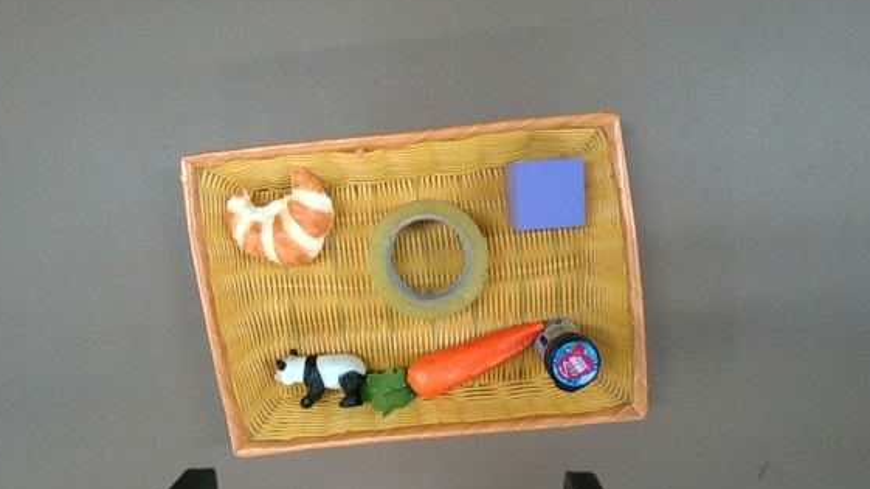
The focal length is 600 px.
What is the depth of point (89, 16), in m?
0.58
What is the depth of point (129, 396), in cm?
62.6
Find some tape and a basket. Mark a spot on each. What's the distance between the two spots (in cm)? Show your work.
Tape: pixel (417, 305), depth ≈ 57.9 cm
Basket: pixel (265, 309), depth ≈ 60.9 cm
Difference in the image plane ≈ 15.5 cm
Depth difference = 60.9 - 57.9 = 3.0 cm
Distance = sqrt(difference in the image plane^2 + depth difference^2) = sqrt(15.5^2 + 3.0^2) = 15.8 cm
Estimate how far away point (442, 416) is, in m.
0.58
